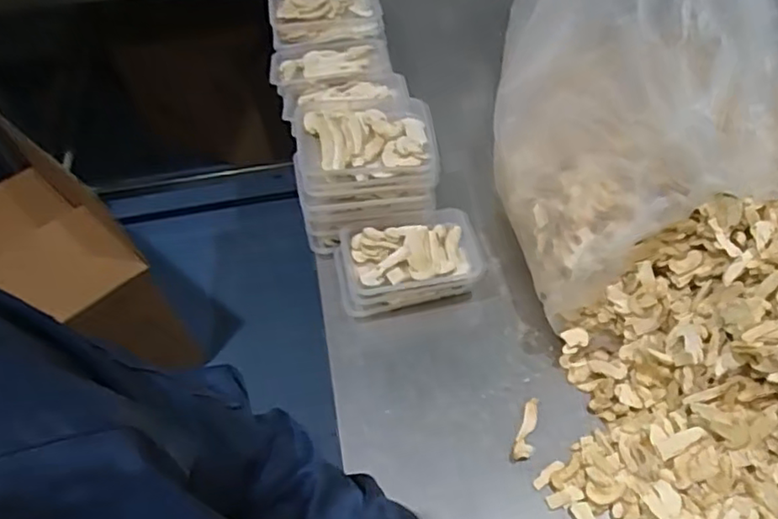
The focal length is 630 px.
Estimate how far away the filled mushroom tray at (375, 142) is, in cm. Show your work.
Edge pixels: (295, 158), (435, 142)
Actual span ≈ 19.3 cm
Apparent span = √((435 − 295)² + (158 − 142)²) = 141 px
Depth = focal length × actual span ÷ apparent span = 630 × 19.3 ÷ 141 = 86.2 cm
